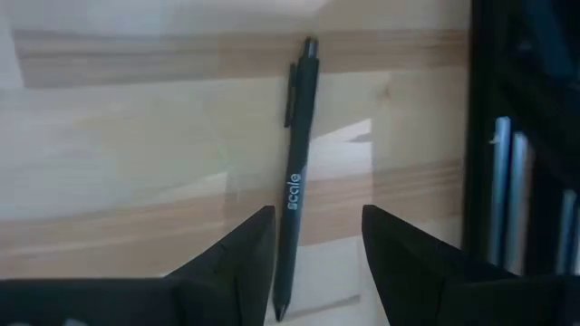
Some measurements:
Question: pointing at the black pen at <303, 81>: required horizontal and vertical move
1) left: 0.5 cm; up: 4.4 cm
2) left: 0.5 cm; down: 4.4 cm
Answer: 1)

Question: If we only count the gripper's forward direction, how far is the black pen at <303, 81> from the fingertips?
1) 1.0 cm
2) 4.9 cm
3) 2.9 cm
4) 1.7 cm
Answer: 2)

